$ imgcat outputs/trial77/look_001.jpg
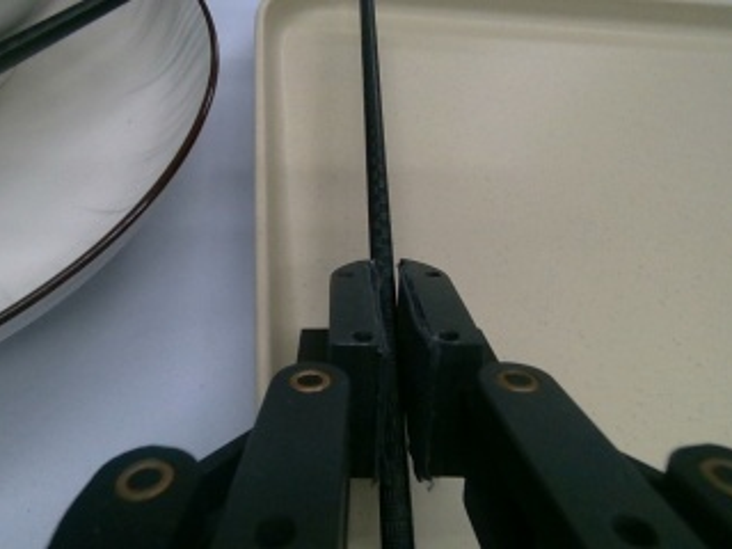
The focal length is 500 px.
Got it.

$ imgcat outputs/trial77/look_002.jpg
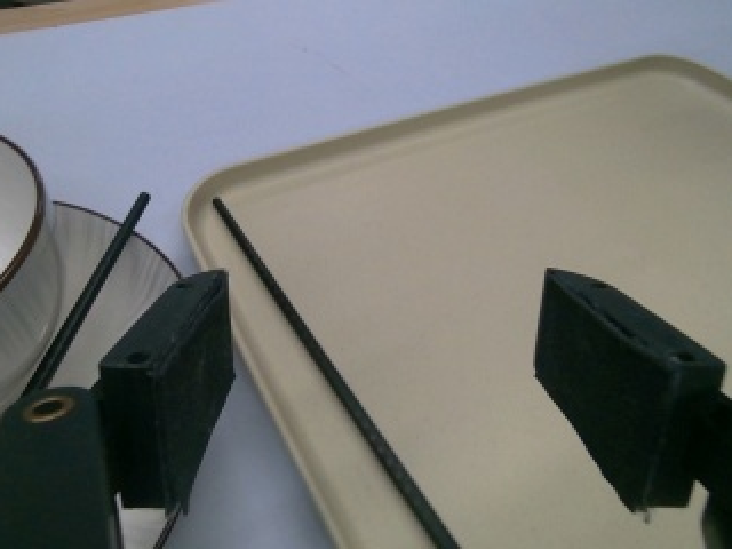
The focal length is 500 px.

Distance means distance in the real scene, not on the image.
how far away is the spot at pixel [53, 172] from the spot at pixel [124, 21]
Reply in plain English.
Best guess: 17 cm.
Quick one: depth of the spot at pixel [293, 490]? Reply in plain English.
Estimated at 16 cm.
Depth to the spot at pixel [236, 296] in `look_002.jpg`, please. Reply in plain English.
Somewhere near 20 cm.
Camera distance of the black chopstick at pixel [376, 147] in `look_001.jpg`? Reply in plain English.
Looks like 12 cm.
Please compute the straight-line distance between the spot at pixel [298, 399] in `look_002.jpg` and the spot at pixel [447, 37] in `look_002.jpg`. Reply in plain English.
That's roughly 31 cm.
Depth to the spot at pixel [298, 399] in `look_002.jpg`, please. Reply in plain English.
Looks like 18 cm.
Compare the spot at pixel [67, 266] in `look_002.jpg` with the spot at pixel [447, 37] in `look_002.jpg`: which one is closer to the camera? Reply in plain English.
The spot at pixel [67, 266] in `look_002.jpg` is nearer the lens.
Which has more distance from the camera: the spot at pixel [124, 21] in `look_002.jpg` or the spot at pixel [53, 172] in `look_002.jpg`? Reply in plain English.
The spot at pixel [124, 21] in `look_002.jpg` is the farther one.
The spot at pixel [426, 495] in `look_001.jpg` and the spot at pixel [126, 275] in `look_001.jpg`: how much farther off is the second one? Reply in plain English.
3 cm farther.
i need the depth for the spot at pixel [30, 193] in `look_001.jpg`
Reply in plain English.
12 cm.
